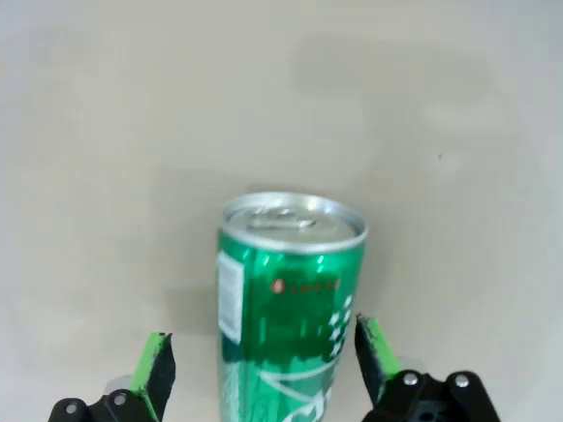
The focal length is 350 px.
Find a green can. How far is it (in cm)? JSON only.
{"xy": [290, 247], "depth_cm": 9.9}
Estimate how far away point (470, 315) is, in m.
0.149
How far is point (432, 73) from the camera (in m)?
0.112
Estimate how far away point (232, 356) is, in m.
0.119
